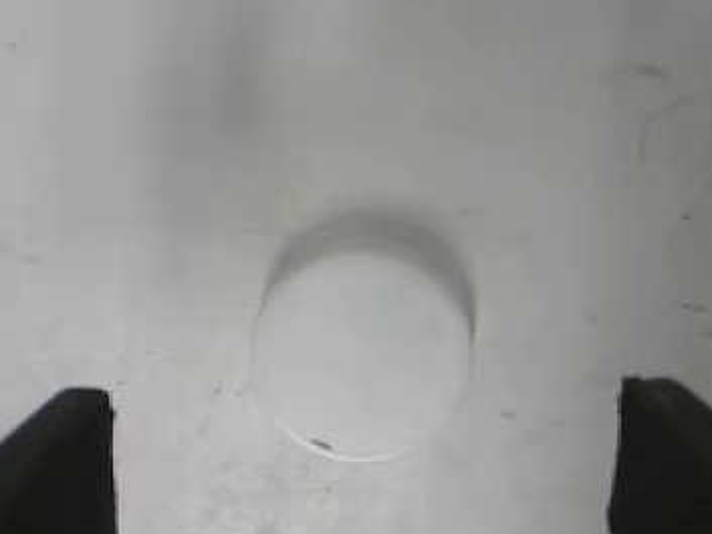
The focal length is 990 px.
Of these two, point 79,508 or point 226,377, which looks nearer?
point 79,508

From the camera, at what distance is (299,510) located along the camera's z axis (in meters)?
0.185

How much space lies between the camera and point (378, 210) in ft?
0.556

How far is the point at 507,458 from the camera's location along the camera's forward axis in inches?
7.06

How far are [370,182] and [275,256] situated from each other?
0.070ft

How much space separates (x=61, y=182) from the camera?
17.2cm

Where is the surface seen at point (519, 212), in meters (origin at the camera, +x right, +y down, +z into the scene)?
(0.028, -0.009, 0.168)

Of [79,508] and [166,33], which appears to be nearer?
[79,508]

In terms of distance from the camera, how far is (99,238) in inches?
6.86

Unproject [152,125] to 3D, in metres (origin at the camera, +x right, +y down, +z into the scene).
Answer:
(-0.035, -0.024, 0.168)

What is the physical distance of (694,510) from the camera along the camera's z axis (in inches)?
3.76

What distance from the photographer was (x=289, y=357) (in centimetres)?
17.3

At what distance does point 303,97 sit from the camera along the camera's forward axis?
16.5cm

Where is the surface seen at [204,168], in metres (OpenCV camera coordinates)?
(-0.026, -0.017, 0.170)

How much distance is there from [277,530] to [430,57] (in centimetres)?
9.1

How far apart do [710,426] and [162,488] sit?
4.44 inches

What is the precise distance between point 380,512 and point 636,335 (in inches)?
2.24

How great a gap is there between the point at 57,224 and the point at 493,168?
76 mm

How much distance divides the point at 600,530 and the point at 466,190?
68 millimetres

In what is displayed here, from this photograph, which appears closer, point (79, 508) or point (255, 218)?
point (79, 508)

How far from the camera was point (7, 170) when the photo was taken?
0.172 metres
